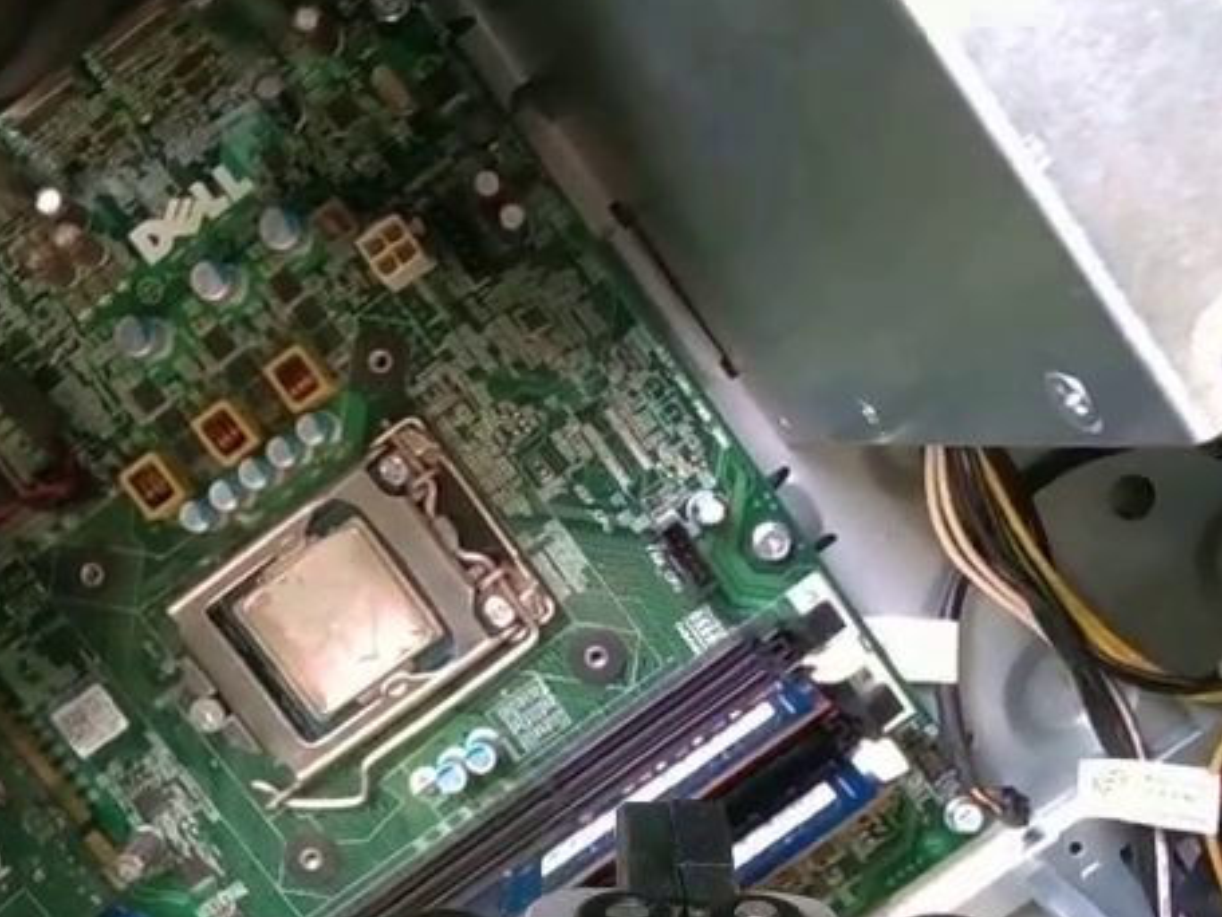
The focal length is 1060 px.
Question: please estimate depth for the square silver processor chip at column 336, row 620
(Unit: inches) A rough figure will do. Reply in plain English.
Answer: 8 inches, roughly.

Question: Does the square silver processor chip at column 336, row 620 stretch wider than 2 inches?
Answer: No.

